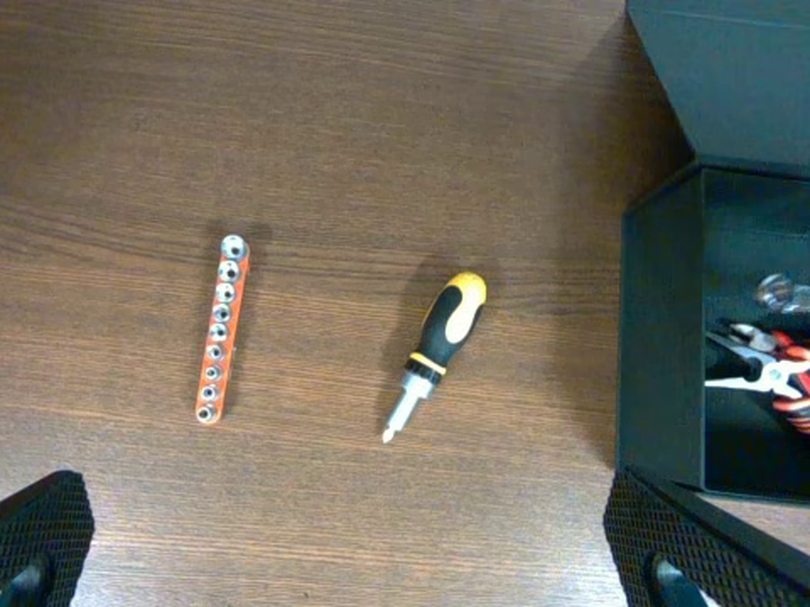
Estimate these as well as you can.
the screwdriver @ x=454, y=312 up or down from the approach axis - Down.
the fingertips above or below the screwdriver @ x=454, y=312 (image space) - Below.
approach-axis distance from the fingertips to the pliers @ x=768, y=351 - 0.239 meters.
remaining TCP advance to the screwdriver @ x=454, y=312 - 0.232 meters.
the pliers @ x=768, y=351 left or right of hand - Right.
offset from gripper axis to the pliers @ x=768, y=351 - 0.275 meters to the right, 0.114 meters down.
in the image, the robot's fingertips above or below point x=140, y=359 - Below.
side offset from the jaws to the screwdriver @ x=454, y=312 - 0.063 meters to the right.
